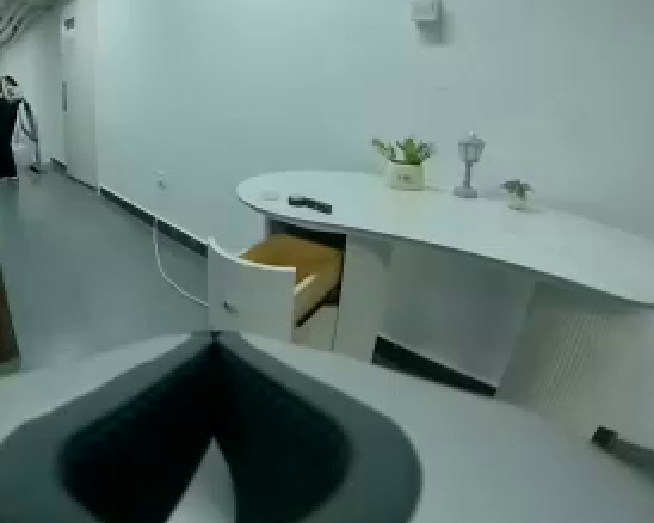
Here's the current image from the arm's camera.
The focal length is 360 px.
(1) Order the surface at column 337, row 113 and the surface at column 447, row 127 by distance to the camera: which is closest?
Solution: surface at column 447, row 127
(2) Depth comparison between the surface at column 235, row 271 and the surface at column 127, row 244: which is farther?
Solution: surface at column 127, row 244
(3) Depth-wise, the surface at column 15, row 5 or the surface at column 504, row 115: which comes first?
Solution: surface at column 504, row 115
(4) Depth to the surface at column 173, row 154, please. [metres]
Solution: 2.17
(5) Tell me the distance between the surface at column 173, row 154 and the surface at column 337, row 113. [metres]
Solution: 1.32
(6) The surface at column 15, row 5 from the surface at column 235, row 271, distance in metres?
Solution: 5.00
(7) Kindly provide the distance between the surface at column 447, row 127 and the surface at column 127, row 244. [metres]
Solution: 2.11
